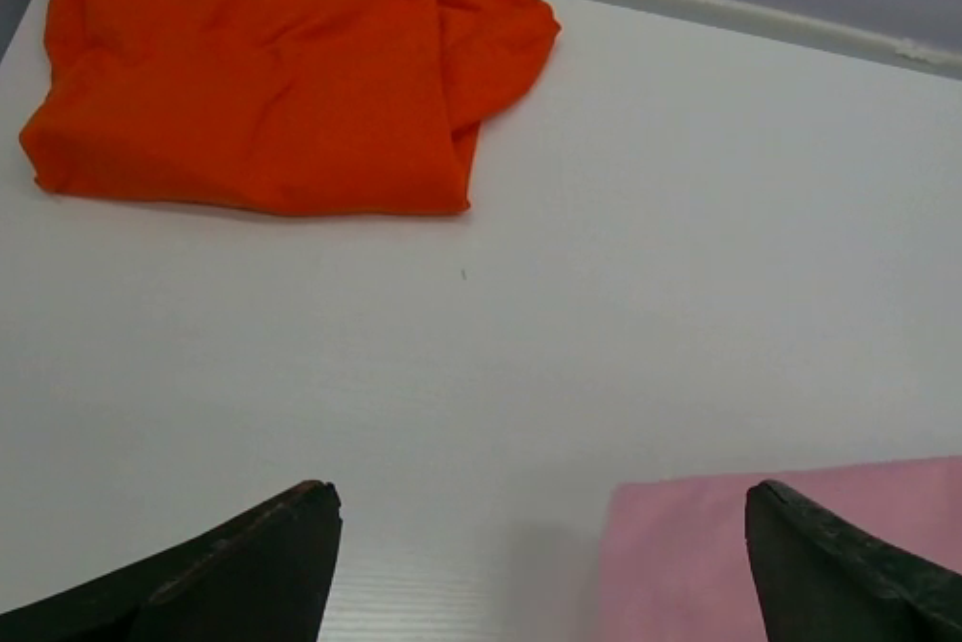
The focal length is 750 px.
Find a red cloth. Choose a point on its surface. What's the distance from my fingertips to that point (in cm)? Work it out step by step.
Where the fingertips would meet: pixel (543, 494), depth: about 14.9 cm
Red cloth: pixel (286, 79), depth: about 41.8 cm
Forward = object depth - fingertip depth = 41.8 - 14.9 = 26.9 cm
Right of the fingertips: about -15.6 cm
Down from the fingertips: about -20.5 cm
Total distance = sqrt(forward^2 + right^2 + down^2) = sqrt(26.9^2 + (-15.6)^2 + (-20.5)^2) = 37.2 cm
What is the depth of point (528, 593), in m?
0.36
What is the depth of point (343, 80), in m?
0.42
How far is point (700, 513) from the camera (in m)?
0.40
